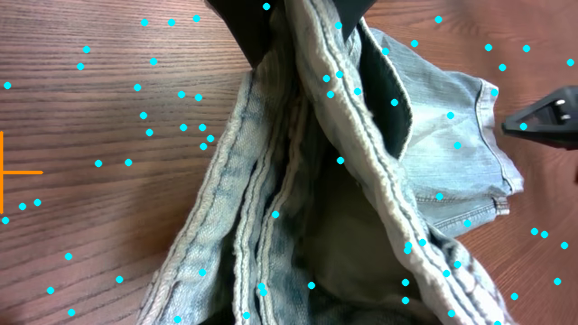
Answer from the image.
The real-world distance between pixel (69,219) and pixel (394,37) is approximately 43.0 cm.
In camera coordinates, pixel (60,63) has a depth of 20.4 cm.
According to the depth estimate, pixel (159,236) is 20.7 cm from the camera.
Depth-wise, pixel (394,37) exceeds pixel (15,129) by 23.6 cm.
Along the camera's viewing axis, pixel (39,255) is 17.3 cm out.
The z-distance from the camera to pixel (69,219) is 18.5 cm.
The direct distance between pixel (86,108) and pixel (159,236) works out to 10.4 cm.
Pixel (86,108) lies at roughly 20.5 cm from the camera.
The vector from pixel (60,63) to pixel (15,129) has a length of 5.5 cm.
